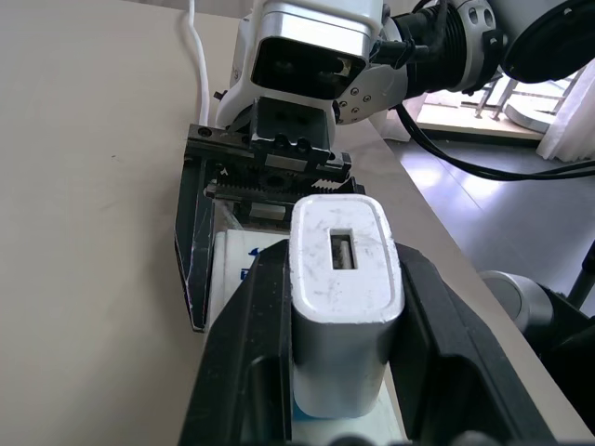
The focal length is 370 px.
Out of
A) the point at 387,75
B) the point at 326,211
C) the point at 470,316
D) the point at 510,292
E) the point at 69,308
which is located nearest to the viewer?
the point at 470,316

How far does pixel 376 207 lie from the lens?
9.0cm

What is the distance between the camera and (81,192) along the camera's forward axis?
211 mm

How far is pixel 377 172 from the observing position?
296 millimetres

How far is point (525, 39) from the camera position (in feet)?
0.738

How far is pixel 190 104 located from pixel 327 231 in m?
0.270

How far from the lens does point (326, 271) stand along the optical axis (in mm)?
77

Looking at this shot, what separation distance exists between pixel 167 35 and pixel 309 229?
0.440 m

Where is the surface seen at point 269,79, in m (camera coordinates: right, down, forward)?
(-0.011, -0.057, 0.146)

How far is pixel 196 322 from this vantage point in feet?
0.433

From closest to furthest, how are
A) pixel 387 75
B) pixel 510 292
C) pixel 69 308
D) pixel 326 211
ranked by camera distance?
pixel 326 211
pixel 69 308
pixel 387 75
pixel 510 292

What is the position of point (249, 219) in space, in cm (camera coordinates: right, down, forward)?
(-2.3, -0.2, 17.8)

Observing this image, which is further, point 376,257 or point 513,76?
point 513,76

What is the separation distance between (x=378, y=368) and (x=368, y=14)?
11.6cm

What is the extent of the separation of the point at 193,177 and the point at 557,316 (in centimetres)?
38.3

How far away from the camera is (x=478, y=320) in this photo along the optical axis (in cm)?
6.6

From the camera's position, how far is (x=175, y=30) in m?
0.451

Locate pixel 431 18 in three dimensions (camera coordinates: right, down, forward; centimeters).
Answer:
(8.7, -13.4, 23.7)

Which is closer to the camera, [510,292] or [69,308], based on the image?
[69,308]

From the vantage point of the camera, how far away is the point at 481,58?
0.798 ft

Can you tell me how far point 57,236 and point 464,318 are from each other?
194mm
